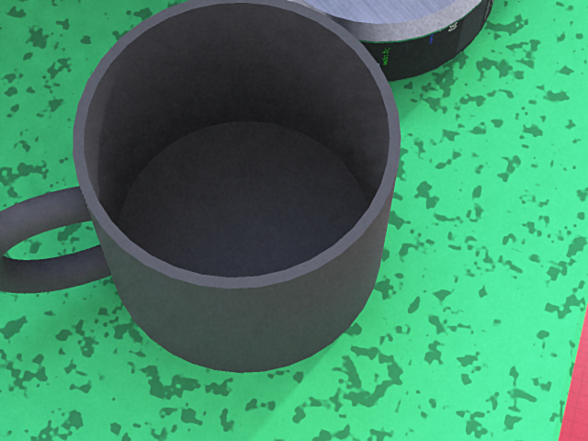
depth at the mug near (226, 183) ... 42.6cm
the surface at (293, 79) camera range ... 40.2cm
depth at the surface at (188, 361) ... 40.6cm
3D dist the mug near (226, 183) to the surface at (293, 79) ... 4.4cm
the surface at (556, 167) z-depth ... 43.3cm
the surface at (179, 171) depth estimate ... 42.7cm
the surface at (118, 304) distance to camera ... 41.4cm
